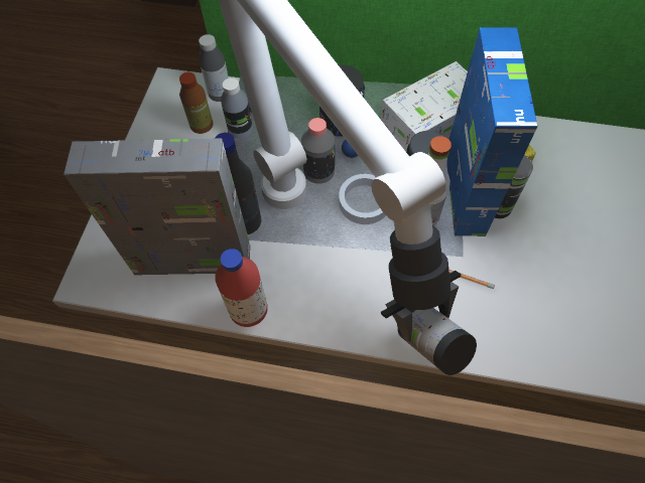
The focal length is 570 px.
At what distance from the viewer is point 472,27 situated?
136.4 centimetres

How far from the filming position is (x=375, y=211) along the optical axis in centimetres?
102.4

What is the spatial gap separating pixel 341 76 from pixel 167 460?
35.31 inches

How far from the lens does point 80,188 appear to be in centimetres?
76.4

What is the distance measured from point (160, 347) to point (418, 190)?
13.91 inches

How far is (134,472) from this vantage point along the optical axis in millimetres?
1593

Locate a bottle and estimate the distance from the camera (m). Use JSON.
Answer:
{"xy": [241, 289], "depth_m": 0.830}

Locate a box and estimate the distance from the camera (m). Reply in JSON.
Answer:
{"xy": [161, 201], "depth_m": 0.794}

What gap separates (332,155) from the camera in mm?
1030

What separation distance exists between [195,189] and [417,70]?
0.936m

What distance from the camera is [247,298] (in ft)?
2.795

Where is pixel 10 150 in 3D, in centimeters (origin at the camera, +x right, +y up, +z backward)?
(-117.5, 34.4, -215.4)

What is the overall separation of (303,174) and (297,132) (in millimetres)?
131

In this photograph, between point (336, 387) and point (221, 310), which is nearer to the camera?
point (336, 387)

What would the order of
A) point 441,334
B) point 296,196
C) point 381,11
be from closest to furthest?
point 441,334, point 296,196, point 381,11

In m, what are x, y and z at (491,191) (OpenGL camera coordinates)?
(0.265, 0.078, -0.899)

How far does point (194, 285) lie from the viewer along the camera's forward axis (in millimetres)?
986

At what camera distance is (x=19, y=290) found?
1.871m

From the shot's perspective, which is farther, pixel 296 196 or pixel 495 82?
pixel 296 196
